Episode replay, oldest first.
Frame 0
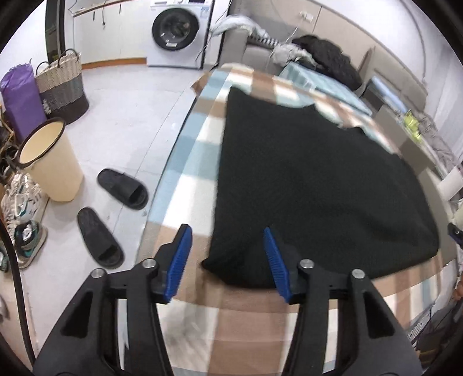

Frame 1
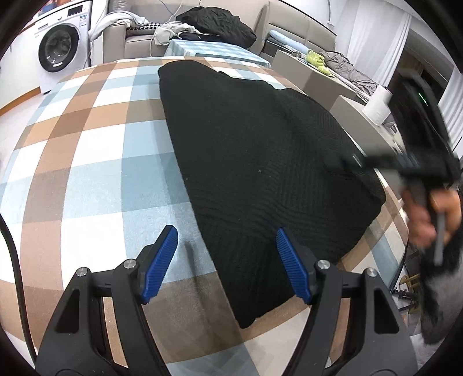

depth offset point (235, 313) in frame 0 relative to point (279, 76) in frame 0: -1309 mm
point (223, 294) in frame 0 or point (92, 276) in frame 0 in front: Point (92, 276) in frame 0
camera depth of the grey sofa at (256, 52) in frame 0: 1355 mm
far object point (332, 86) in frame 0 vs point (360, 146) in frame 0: Point (332, 86) in frame 0
